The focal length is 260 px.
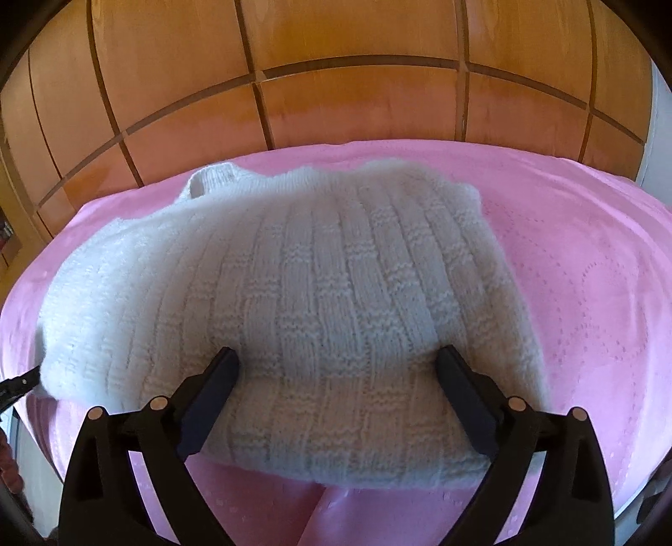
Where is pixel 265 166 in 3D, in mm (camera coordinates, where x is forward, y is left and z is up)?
(370, 110, 182)

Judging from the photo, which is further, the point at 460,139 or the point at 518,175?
the point at 460,139

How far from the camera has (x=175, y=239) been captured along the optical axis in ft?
0.53

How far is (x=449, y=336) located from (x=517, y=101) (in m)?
0.54

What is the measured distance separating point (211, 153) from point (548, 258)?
1.902 ft

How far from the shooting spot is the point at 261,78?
34.4cm

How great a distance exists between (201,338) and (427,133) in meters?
0.49

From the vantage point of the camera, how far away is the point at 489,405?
64 mm

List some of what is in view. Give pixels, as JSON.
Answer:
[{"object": "white knit sweater", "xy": [318, 303]}]

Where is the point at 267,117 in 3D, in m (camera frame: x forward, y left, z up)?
(0.402, 0.125, 0.305)

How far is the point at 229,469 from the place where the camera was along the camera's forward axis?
9.4 cm

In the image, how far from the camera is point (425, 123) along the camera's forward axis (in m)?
0.39

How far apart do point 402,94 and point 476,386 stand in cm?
46.9

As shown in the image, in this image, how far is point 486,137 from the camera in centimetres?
39.3

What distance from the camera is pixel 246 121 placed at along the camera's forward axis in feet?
1.33

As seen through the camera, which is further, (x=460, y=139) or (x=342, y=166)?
(x=460, y=139)

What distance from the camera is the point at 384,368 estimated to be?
0.331 feet
